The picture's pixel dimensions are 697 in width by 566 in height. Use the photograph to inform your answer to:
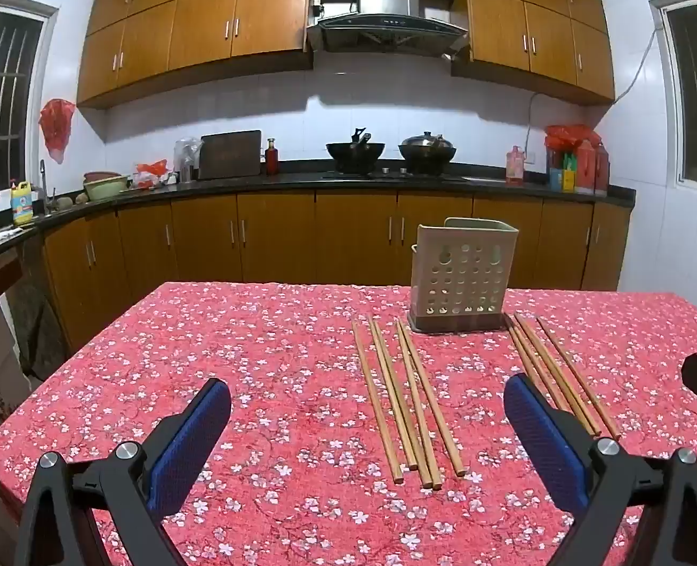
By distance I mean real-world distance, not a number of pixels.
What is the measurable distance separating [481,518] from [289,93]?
2.188 meters

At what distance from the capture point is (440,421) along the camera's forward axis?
10.45 inches

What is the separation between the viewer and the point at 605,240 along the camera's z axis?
1.550 meters

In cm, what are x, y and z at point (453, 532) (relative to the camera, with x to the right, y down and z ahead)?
(6.7, 16.7, 16.5)

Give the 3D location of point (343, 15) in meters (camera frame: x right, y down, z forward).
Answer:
(-0.049, -1.362, 1.270)

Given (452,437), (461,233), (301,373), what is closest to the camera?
(452,437)

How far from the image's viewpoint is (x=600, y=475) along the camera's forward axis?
0.162 ft

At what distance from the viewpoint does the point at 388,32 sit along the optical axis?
139.6 centimetres

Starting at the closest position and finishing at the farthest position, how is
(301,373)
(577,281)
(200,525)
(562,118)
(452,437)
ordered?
(200,525) < (452,437) < (301,373) < (577,281) < (562,118)

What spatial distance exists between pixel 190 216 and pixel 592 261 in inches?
90.07

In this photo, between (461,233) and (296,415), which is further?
(461,233)

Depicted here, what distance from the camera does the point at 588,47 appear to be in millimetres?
1299

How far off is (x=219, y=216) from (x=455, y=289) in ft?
4.529

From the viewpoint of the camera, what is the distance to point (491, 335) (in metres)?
0.418

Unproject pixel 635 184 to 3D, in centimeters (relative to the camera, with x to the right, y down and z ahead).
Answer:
(180.0, -63.2, 141.2)

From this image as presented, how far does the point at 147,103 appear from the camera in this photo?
5.844ft

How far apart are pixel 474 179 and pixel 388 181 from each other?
31.36 inches

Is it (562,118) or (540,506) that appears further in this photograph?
(562,118)

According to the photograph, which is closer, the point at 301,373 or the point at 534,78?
the point at 301,373

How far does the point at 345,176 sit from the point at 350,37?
857mm

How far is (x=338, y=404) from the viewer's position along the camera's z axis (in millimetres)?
300

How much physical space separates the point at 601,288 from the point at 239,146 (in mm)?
2501

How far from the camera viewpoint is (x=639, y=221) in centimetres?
142.7
